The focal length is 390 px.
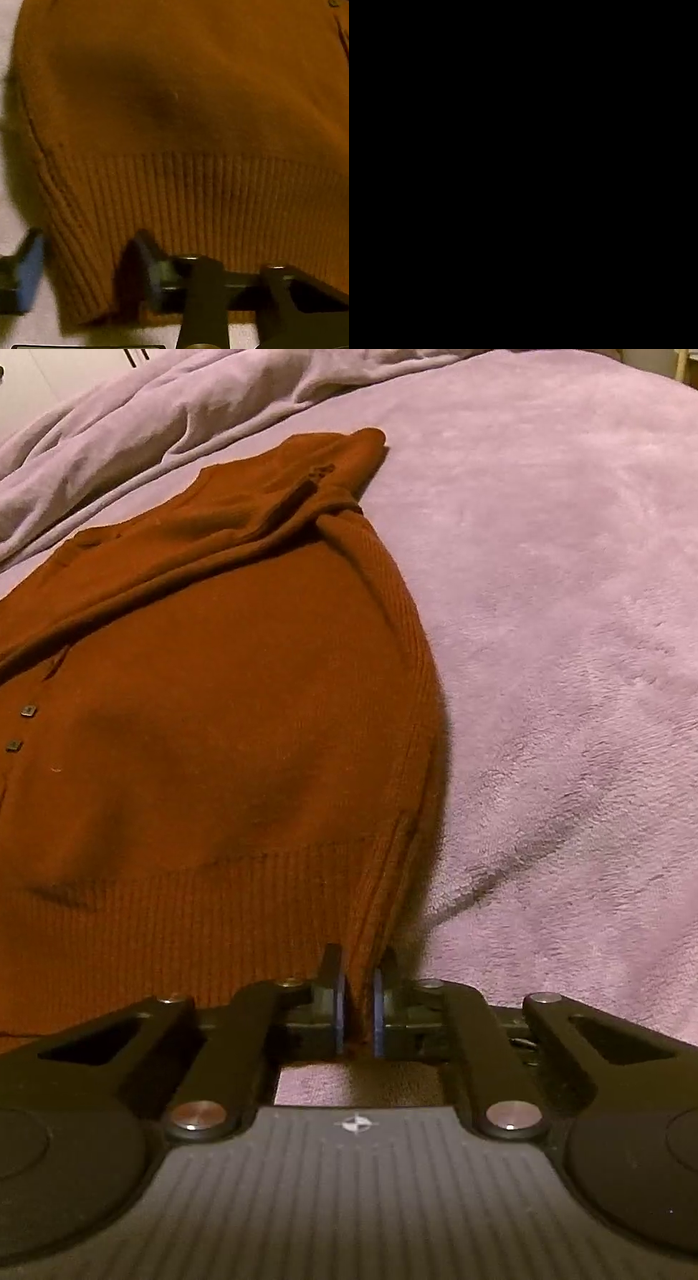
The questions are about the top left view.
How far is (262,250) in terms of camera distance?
184 millimetres

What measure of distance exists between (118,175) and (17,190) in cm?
4.4

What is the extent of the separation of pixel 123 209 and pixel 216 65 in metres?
0.090

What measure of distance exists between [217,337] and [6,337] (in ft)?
0.332

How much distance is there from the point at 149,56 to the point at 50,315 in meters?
0.126

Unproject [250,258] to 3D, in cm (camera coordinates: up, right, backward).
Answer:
(-3.9, 3.6, -18.1)

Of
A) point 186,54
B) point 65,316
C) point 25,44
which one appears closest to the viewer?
point 65,316

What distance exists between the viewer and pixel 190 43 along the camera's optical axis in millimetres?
202

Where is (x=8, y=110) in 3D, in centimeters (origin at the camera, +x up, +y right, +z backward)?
(2.9, -7.5, -16.7)

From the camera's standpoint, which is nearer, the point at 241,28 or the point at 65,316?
the point at 65,316

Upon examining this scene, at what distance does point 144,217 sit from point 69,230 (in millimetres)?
33

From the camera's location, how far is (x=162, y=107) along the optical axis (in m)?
0.179

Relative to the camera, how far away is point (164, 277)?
0.108 meters

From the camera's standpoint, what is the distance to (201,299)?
0.285ft

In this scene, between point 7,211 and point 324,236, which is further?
point 324,236

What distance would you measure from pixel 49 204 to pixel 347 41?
10.17 inches

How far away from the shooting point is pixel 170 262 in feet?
0.378

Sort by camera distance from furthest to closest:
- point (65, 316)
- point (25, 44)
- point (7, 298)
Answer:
point (25, 44)
point (65, 316)
point (7, 298)

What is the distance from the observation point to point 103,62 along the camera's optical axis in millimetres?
179

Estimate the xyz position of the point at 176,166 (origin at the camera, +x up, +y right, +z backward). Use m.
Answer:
(0.004, 0.001, -0.174)

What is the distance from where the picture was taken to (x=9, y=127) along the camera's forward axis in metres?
0.166

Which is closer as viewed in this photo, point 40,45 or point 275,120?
point 40,45

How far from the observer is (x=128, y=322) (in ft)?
0.503
